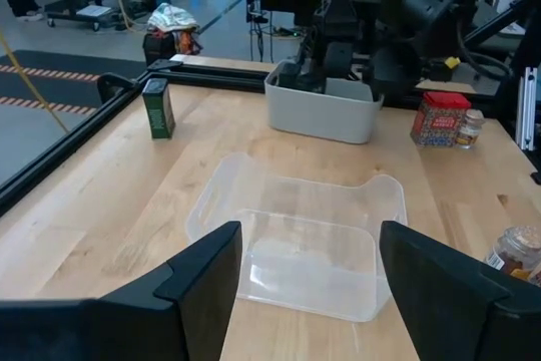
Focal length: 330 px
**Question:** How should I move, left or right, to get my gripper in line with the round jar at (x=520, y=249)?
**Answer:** Right.

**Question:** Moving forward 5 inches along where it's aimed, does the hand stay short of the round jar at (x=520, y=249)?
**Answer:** Yes.

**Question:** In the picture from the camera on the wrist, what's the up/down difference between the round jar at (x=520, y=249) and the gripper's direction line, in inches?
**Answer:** 4.5 inches down.

